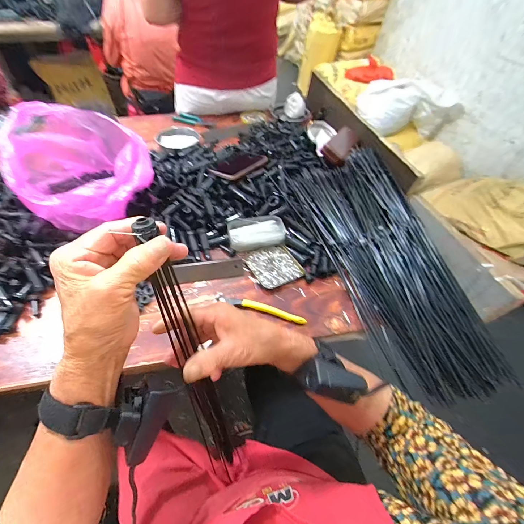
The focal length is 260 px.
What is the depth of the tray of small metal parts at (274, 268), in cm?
54.3
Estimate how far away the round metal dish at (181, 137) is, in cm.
79.2
